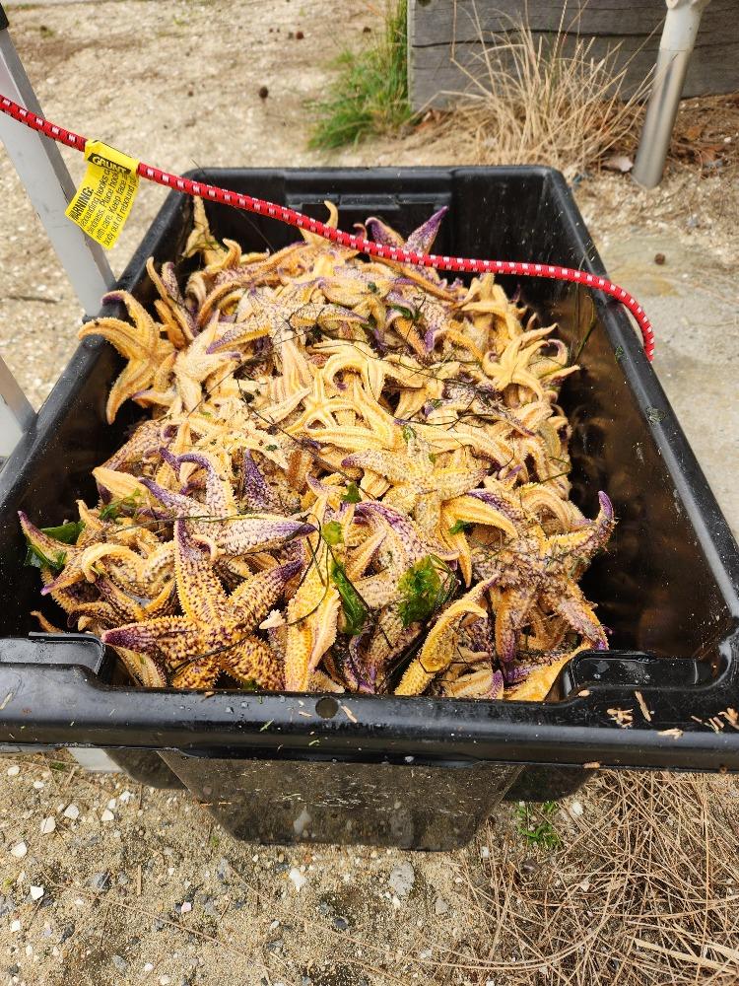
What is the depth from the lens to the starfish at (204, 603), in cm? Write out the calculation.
Opposite edges: (103, 632), (279, 690)
Physical size parallel to the image plane ≈ 11.3 cm
Size in pixels = √((279 − 103)² + (690 − 632)²) = 185 px
Focal length ≈ 670 px
Distance = focal length × physical size ÷ size in pixels = 670 × 11.3 ÷ 185 = 40.9 cm
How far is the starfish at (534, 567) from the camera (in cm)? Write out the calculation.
Opposite edges: (503, 494), (503, 664)
Physical size parallel to the image plane ≈ 11.9 cm
Size in pixels = 664 − 494 = 170 px
Distance = focal length × physical size ÷ size in pixels = 670 × 11.9 ÷ 170 = 46.9 cm
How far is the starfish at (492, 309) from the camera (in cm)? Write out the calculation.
Opposite edges: (471, 281), (520, 334)
Physical size parallel to the image plane ≈ 7.3 cm
Size in pixels = √((520 − 471)² + (334 − 281)²) = 72 px
Distance = focal length × physical size ÷ size in pixels = 670 × 7.3 ÷ 72 = 67.9 cm
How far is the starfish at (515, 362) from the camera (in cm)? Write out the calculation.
Opposite edges: (539, 329), (539, 397)
Physical size parallel to the image plane ≈ 6.2 cm
Size in pixels = 397 − 329 = 68 px
Distance = focal length × physical size ÷ size in pixels = 670 × 6.2 ÷ 68 = 61.1 cm
